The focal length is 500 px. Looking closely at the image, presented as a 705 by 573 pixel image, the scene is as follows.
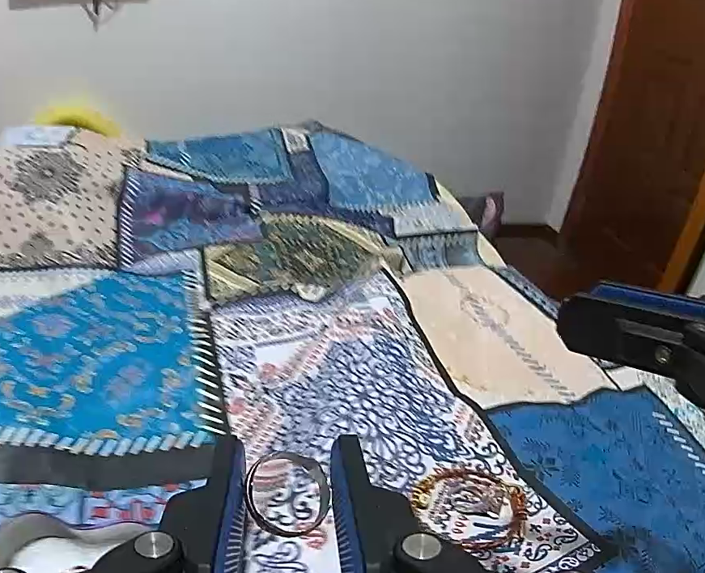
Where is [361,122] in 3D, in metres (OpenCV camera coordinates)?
(0.041, -0.574, 1.681)

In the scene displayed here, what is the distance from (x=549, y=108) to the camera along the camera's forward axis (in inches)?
78.13

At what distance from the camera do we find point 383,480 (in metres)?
0.253

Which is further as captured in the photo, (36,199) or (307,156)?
(307,156)

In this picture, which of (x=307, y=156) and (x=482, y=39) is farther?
(x=482, y=39)

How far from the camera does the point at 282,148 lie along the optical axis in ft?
2.915

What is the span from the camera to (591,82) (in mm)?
1977

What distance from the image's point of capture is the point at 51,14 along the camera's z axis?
3.468 feet

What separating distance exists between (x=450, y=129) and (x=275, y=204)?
1.298 meters

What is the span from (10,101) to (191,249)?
1110mm

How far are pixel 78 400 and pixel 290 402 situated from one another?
0.489ft

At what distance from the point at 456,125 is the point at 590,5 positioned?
0.922m

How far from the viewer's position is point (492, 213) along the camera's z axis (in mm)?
1761

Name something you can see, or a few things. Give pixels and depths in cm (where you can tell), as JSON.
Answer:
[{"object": "patchwork bedspread", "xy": [95, 371], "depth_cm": 32.2}, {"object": "red-and-gold bangle", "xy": [466, 500]}, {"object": "wooden door", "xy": [670, 88], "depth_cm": 157.8}, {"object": "silver ring", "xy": [289, 494]}]

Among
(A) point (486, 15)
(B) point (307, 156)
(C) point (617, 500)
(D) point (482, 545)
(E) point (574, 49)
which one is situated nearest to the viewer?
(D) point (482, 545)

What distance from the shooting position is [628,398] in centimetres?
37.2

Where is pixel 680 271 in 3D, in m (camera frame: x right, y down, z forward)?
(0.888, -0.059, 1.131)

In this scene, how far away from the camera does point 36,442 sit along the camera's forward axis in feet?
0.835
